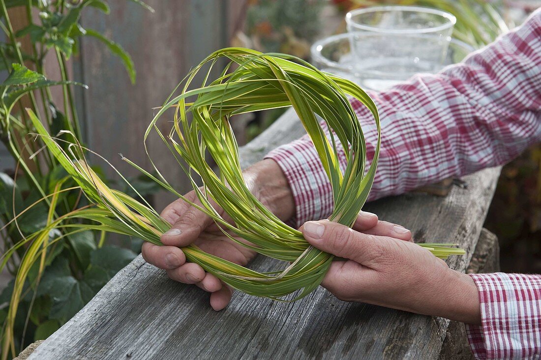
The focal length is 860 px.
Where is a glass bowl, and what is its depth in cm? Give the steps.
Pixel: (377, 72)
Endpoints: (313, 60), (471, 51)
Apparent span = √((471 − 313)² + (60 − 51)²) = 158 px
True span ≈ 21.1 cm
Depth = focal length × true span / apparent span = 860 × 21.1 / 158 = 114.8 cm
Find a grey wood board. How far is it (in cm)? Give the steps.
Pixel: (264, 321)
Endpoints: (33, 356), (475, 246)
Apparent span = √((475 − 33)² + (356 − 246)²) = 455 px
True span ≈ 37.8 cm
Depth = focal length × true span / apparent span = 860 × 37.8 / 455 = 71.4 cm
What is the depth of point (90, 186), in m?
0.746
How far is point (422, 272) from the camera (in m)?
0.709
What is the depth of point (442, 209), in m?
0.912
